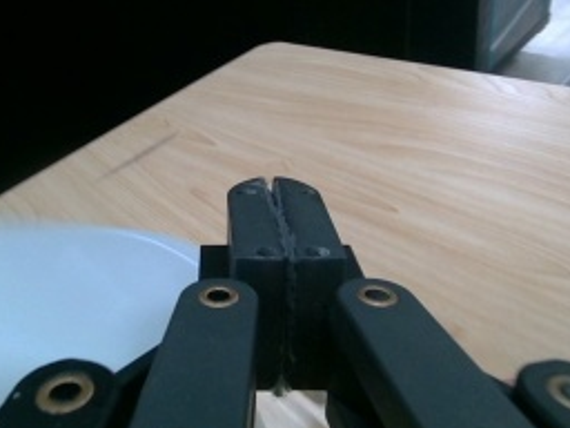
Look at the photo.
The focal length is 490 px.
<question>Which lies at the greater depth: pixel <459, 59> or pixel <506, 288>?</question>
<answer>That's pixel <459, 59>.</answer>
<question>Based on this photo, what's the distance between pixel <143, 161> and pixel <459, 59>?</question>
<answer>115.0 cm or so.</answer>
<question>Depth estimate for pixel <221, 342>, please.</question>
<answer>Roughly 6.3 cm from the viewpoint.</answer>
<question>distance camera pixel <266, 7></question>
<answer>Approximately 90.4 cm.</answer>
<question>Which of these is closer to the viewer: pixel <504, 43> or pixel <372, 335>?</question>
<answer>The nearer one is pixel <372, 335>.</answer>
<question>How far does the camera sit from pixel <143, 161>?</question>
<answer>Depth: 41.9 cm.</answer>
